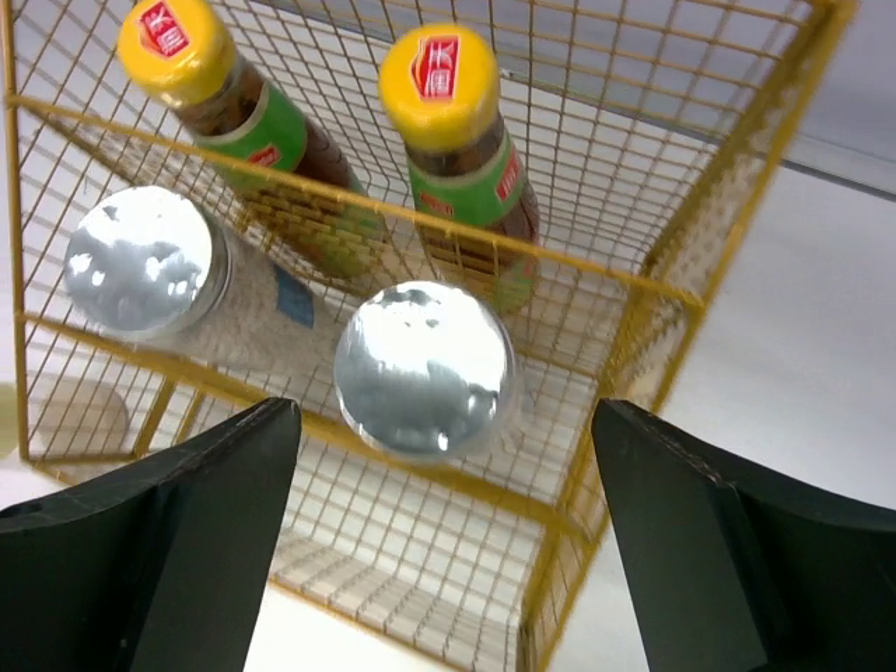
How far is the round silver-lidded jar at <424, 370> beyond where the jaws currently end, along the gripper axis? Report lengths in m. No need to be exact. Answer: 0.02 metres.
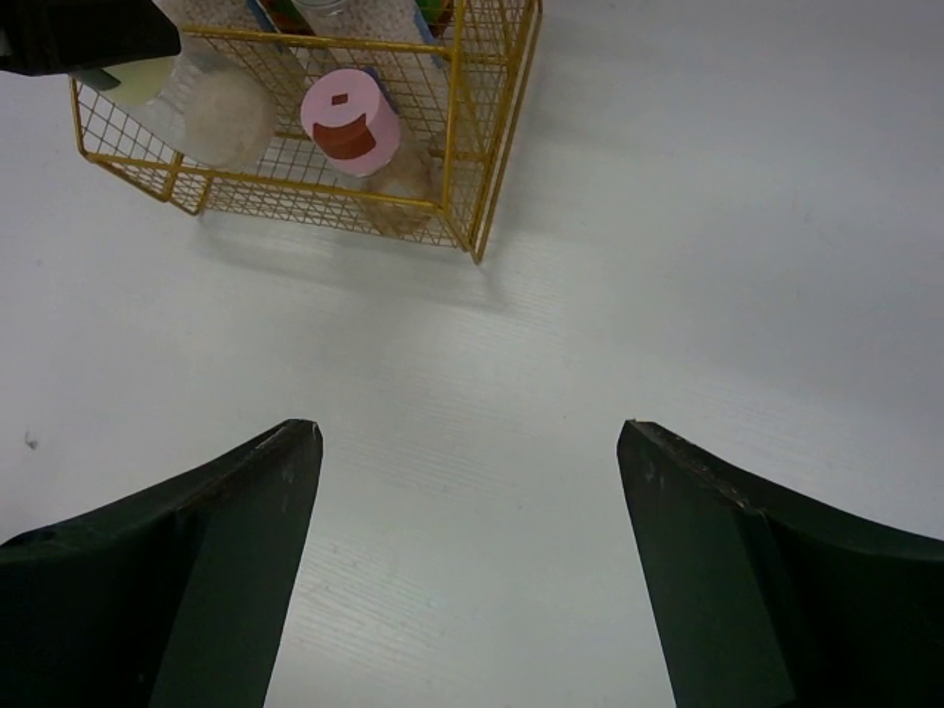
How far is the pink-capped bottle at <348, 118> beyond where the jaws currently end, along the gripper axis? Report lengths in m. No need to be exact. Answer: 0.21 metres.
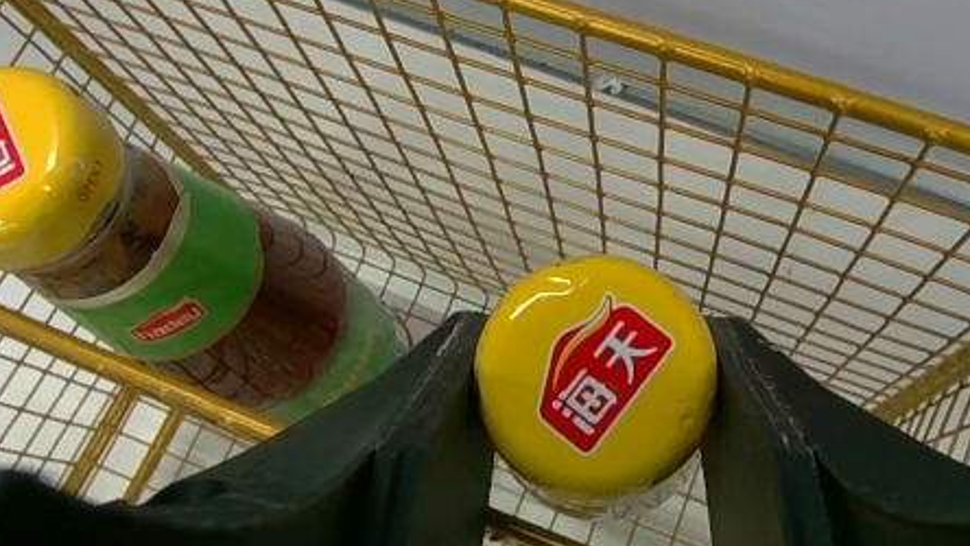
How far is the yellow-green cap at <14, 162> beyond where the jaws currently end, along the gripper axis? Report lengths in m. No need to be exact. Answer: 0.01 metres.
